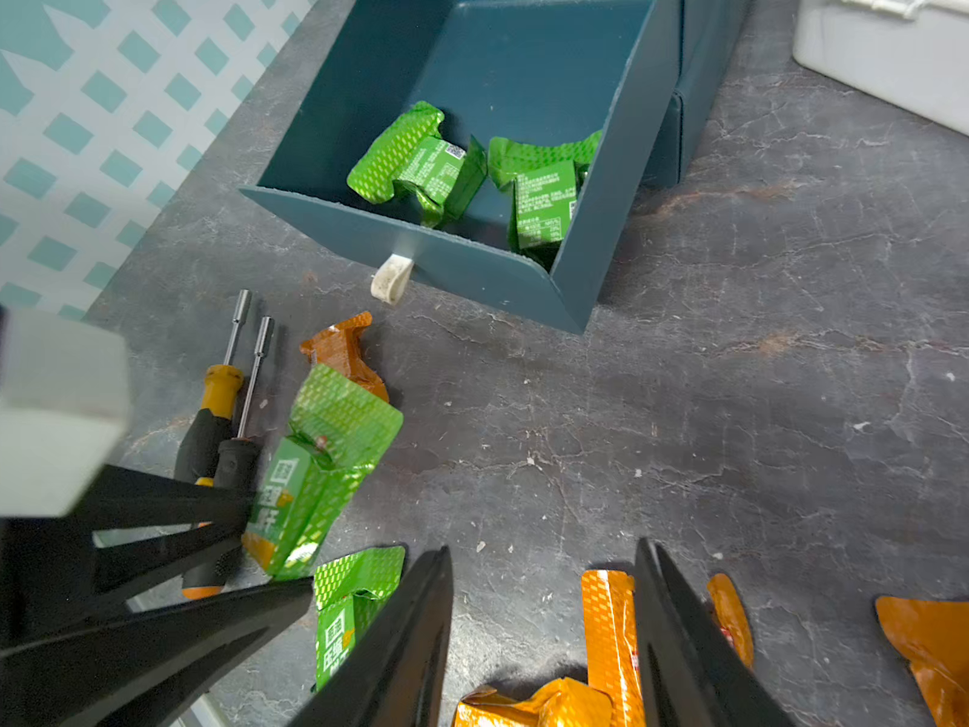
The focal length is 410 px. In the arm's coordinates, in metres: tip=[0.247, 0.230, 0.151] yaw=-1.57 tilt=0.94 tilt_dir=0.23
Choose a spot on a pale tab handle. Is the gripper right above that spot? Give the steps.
Pale tab handle: at (389, 283)
Where the gripper would land: (615, 570)
Offset right in the image ≈ -0.086 m
Offset up in the image ≈ 0.116 m
Image right, in the arm's axes = (cos(yaw), sin(yaw)) = (cos(-1.57), sin(-1.57)) = (0.001, -1.000)
Image up, in the arm's axes = (-sin(yaw), cos(yaw)) = (1.000, 0.001)
Move = offset right · image right + offset up · image up = -0.086 · (0.001, -1.000) + 0.116 · (1.000, 0.001) = (0.116, 0.086) m
New position = tip + move = (0.247, 0.230) + (0.116, 0.086) = (0.363, 0.316) m
Distance to move = √(0.116² + 0.086²) = 0.144 m
Lined up (within 0.02 m)? 0.144 ≥ 0.02, so no
